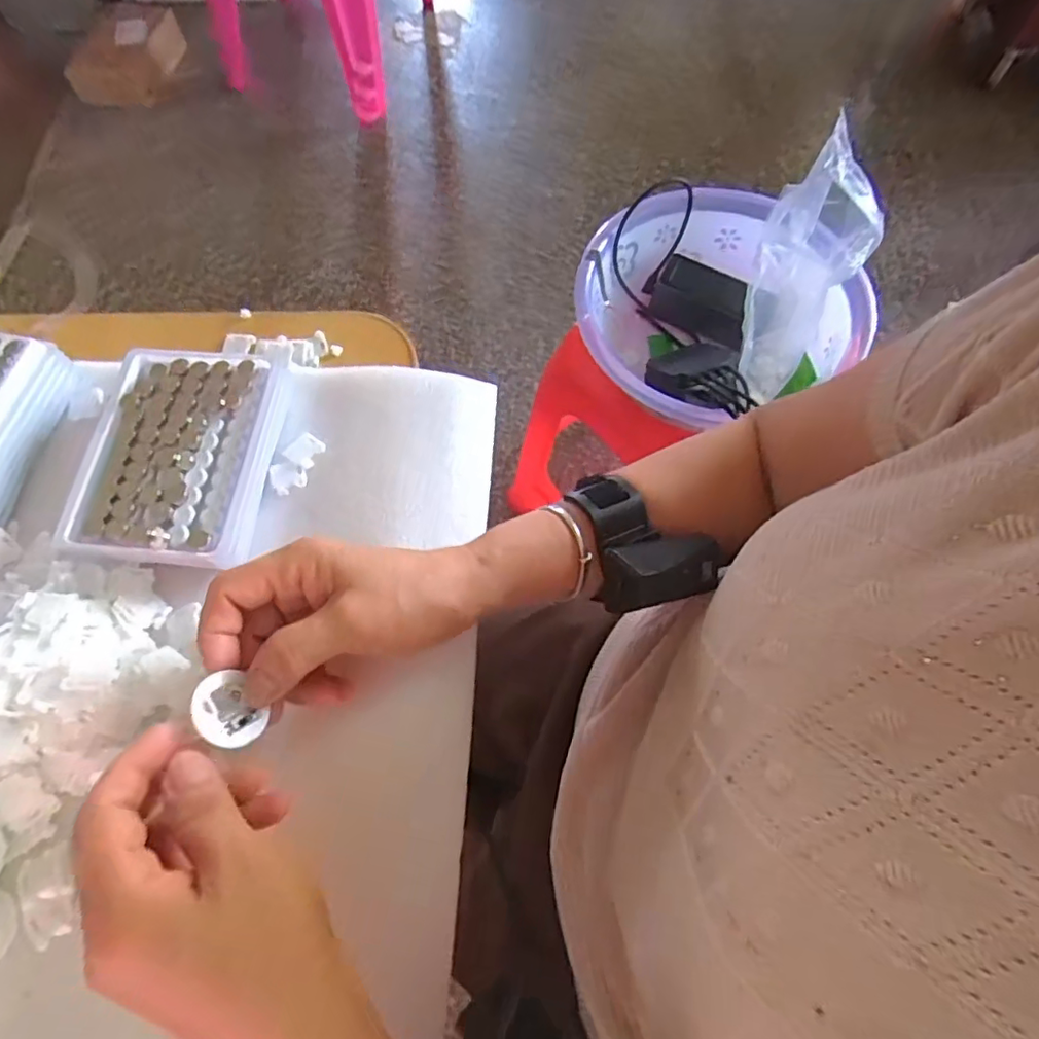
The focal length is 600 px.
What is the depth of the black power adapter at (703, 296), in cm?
68.8
